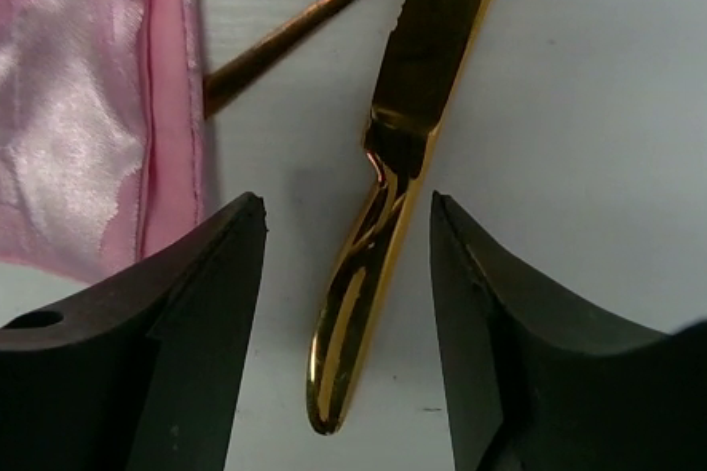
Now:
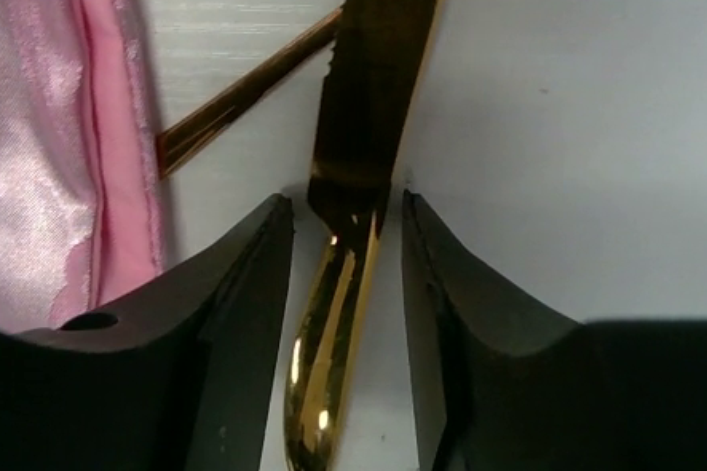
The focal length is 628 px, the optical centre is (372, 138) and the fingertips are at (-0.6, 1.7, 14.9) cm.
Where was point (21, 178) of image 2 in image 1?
[78, 114]
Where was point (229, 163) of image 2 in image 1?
[265, 108]
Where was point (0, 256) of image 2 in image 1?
[55, 188]
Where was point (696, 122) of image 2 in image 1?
[685, 74]
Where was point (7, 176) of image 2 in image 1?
[65, 112]
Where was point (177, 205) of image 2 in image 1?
[218, 145]
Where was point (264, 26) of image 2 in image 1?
out of view
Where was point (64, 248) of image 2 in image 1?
[116, 179]
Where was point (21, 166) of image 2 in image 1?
[78, 104]
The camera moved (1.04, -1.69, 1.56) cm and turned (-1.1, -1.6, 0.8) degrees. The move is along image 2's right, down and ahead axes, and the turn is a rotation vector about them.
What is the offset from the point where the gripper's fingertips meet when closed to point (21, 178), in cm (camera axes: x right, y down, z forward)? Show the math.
Match in image 1: (78, 114)
Lens distortion: small
With the camera's turn undone = (78, 114) rotated by (1.1, 1.6, -0.8) degrees = (98, 106)
Parallax in x = 98 - 21 = 77 px
Pixels from centre = 98 - 372 = -274 px
Depth = (focal length · move right - pixels from centre · move ahead) / parallax = (628 · 1.04 - (-274) · 1.56) / 77 = (653.12 - (-427.44)) / 77 = 1080.56 / 77 = 14.0 cm
Right of the camera = (x - centre x) · depth / focal length = (21 - 372) · 14.0 / 628 = -7.8 cm
Down from the camera = (y - centre y) · depth / focal length = (178 - 138) · 14.0 / 628 = 0.9 cm
Offset = (right, down, depth) - fingertips = (-7.8, 0.9, 14.0) - (-0.6, 1.7, 14.9) = (-7.2, -0.8, -0.9) cm
Between the fingers? no
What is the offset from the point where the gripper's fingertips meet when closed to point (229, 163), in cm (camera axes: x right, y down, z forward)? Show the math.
Match in image 1: (265, 108)
Lens distortion: small
With the camera's turn undone = (265, 108) rotated by (1.1, 1.6, -0.8) degrees = (282, 97)
Parallax in y = 97 - 163 = -66 px
Pixels from centre = 97 - 138 = -41 px
Depth = (focal length · move down - pixels from centre · move ahead) / parallax = (628 · (-1.69) - (-41) · 1.56) / (-66) = (-1061.32 - (-63.96)) / (-66) = -997.36 / (-66) = 15.1 cm
Right of the camera = (x - centre x) · depth / focal length = (229 - 372) · 15.1 / 628 = -3.4 cm
Down from the camera = (y - centre y) · depth / focal length = (163 - 138) · 15.1 / 628 = 0.6 cm
Offset = (right, down, depth) - fingertips = (-3.4, 0.6, 15.1) - (-0.6, 1.7, 14.9) = (-2.8, -1.1, 0.2) cm
Between the fingers? maybe
